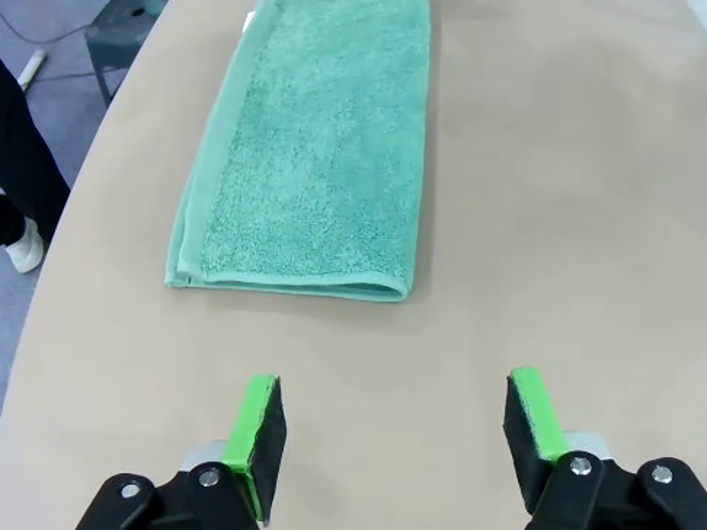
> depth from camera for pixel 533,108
414 millimeters.
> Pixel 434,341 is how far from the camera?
333 millimeters.
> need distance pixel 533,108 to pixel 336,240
205 millimeters.
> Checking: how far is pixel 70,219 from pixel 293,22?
272 millimeters.
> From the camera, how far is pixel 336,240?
365 millimeters.
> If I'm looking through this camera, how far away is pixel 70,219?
388 millimeters.
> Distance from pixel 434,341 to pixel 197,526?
255 millimeters.
